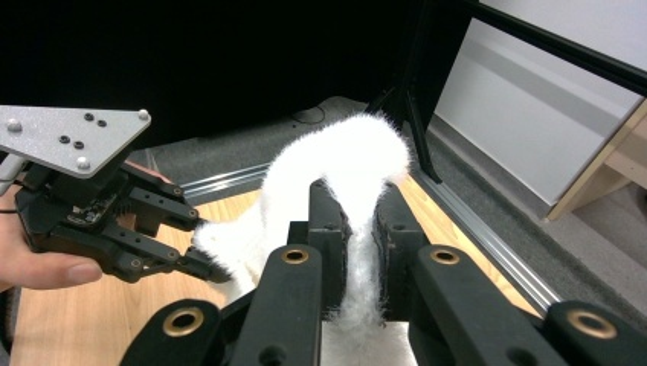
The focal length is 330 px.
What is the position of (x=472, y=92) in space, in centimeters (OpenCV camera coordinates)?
(68.3, -41.4, 151.2)

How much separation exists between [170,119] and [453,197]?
125.1 cm

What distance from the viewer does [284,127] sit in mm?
1757

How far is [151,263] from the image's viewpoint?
21.5 cm

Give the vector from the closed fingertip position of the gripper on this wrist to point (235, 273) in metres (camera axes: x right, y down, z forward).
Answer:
(-0.071, 0.059, 0.124)

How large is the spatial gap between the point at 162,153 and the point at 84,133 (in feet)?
4.924

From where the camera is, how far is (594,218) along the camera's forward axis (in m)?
1.403

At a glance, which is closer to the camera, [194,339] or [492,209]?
[194,339]

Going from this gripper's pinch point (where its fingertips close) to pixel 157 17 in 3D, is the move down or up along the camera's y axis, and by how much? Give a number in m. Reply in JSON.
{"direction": "up", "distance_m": 0.549}

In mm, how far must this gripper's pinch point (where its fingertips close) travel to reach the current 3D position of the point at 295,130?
1661

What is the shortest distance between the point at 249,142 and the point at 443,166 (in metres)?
0.959

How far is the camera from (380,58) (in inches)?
65.62

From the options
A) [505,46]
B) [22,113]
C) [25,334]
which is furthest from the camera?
[505,46]

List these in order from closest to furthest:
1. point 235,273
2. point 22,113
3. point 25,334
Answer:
1. point 22,113
2. point 235,273
3. point 25,334

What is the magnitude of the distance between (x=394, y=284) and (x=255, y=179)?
1.410 meters

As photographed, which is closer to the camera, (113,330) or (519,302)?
(113,330)

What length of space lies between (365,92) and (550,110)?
88.2 centimetres

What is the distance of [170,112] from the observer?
1.341m

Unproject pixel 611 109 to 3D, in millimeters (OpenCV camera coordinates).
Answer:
(938, -240, 1071)

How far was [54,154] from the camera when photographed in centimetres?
16.3

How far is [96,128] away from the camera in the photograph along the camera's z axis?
0.181m

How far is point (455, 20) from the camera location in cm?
118.2

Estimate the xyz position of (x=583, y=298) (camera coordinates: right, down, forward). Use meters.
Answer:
(0.909, 0.404, 1.147)

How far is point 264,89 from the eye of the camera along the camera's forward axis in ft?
4.945

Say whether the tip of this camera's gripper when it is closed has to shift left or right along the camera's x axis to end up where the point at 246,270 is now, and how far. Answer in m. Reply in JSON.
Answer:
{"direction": "left", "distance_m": 0.063}

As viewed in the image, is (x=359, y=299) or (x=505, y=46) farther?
(x=505, y=46)

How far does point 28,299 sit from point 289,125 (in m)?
1.442
